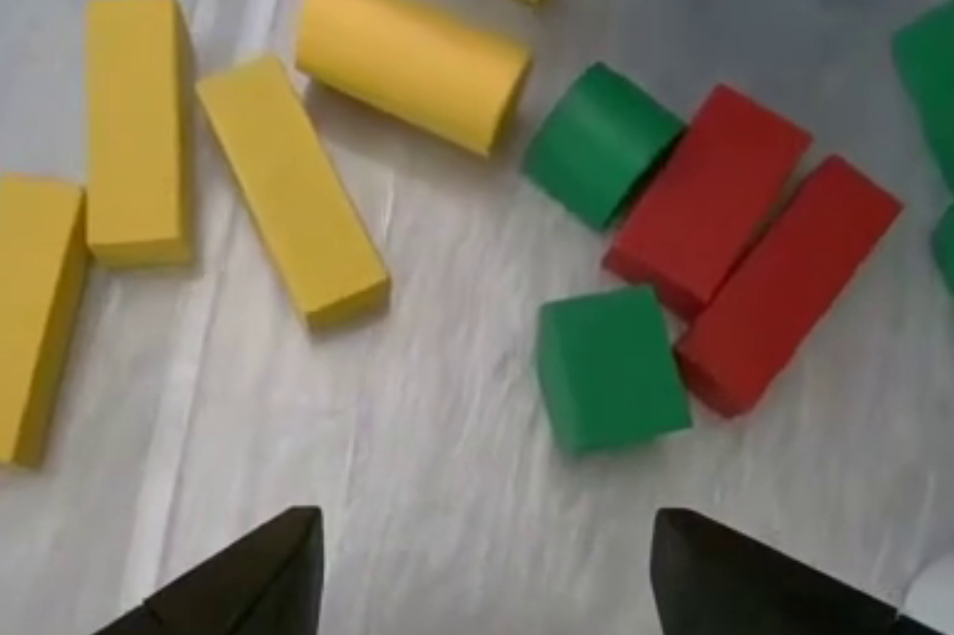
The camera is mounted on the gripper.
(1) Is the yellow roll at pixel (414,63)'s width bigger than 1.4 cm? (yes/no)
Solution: Yes.
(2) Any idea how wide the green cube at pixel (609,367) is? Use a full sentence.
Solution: In reality, the green cube at pixel (609,367) is 3.4 cm wide.
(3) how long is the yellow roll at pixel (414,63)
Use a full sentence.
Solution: End to end, the yellow roll at pixel (414,63) spans about 6.2 cm.
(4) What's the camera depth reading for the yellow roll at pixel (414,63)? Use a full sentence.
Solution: The image puts the yellow roll at pixel (414,63) at a depth of 21.1 cm.
